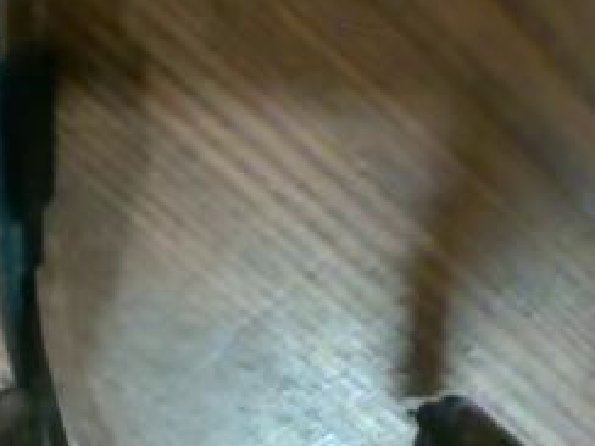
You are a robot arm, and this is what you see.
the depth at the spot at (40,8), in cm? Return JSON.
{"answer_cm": 8.2}
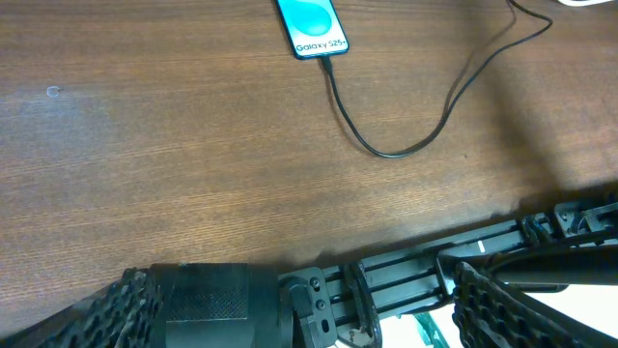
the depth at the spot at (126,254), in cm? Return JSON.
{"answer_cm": 28.5}
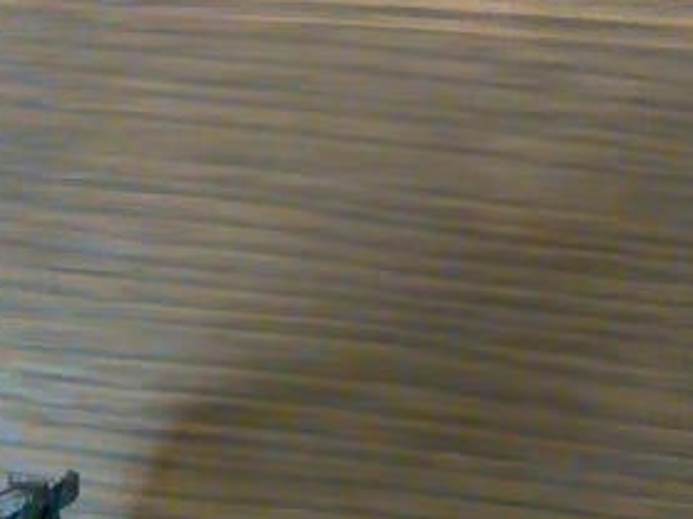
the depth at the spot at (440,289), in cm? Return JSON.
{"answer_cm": 10.3}
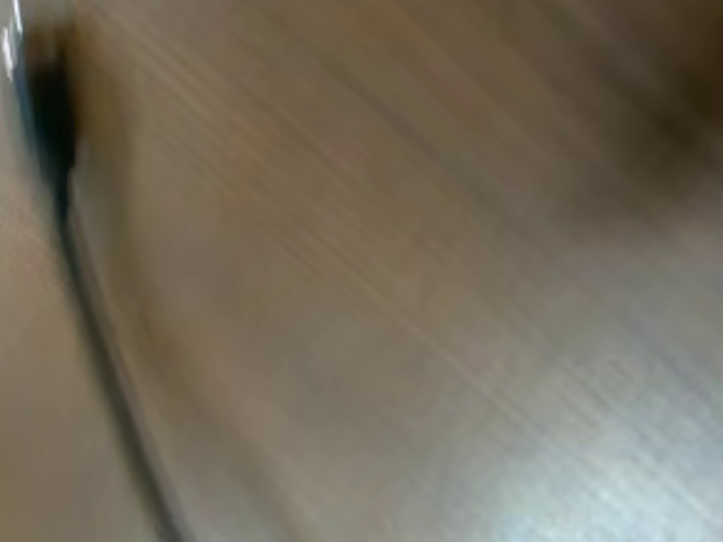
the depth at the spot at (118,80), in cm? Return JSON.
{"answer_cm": 13.4}
